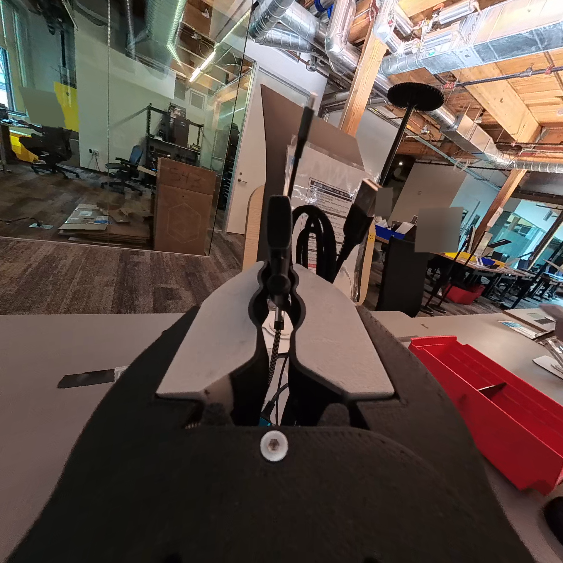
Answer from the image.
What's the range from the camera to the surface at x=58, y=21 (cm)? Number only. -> 406.0
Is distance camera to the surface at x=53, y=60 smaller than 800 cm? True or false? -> True
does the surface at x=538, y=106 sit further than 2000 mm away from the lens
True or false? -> True
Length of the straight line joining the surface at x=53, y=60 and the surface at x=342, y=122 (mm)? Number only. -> 5391
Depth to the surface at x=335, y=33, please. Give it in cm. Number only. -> 250.2
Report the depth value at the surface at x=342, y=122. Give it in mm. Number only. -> 2843
